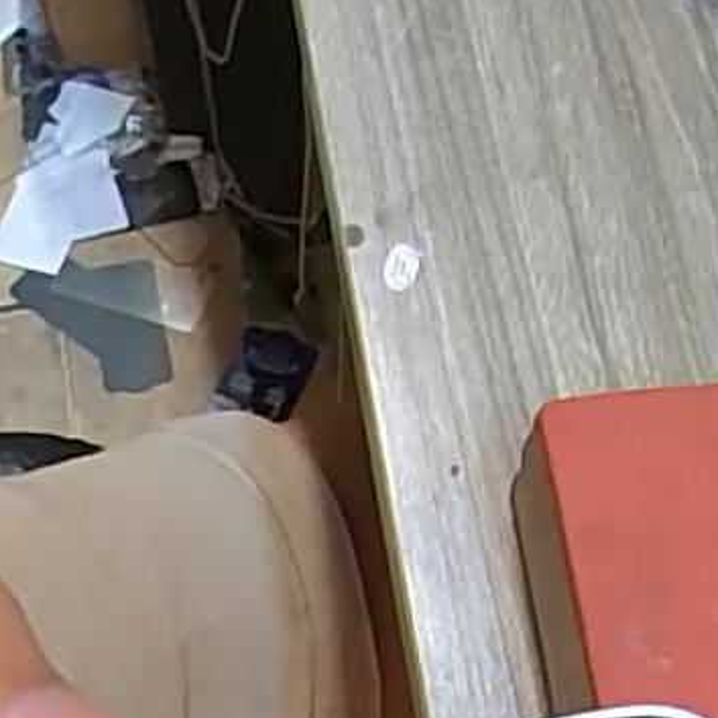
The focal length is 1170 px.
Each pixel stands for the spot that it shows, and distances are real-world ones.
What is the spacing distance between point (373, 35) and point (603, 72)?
0.06 meters

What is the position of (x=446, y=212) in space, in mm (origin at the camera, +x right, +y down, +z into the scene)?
(20, -33, 269)

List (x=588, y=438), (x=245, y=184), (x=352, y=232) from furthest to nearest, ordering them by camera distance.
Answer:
(x=245, y=184) → (x=352, y=232) → (x=588, y=438)

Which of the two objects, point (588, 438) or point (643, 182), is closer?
point (588, 438)

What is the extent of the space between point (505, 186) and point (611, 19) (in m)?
0.06

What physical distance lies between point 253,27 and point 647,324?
808 millimetres

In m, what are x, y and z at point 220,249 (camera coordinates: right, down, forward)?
(-0.131, -0.104, 1.119)

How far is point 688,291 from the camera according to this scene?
26.1cm

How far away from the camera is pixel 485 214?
0.882 feet

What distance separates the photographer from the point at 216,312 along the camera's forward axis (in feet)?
3.65

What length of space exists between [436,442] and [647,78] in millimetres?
110

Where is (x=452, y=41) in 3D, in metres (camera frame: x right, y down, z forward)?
(0.023, -0.077, 0.292)

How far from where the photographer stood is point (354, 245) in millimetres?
266

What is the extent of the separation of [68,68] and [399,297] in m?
1.04

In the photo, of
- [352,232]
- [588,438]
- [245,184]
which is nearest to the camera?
[588,438]

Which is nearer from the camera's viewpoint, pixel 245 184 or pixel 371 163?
pixel 371 163

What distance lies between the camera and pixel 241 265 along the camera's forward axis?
43.66 inches

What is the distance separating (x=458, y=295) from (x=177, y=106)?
3.135 ft

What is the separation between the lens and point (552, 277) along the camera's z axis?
262 millimetres

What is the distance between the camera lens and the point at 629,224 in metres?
0.27

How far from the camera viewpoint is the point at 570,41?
0.959ft

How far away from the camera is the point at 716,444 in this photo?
201 millimetres
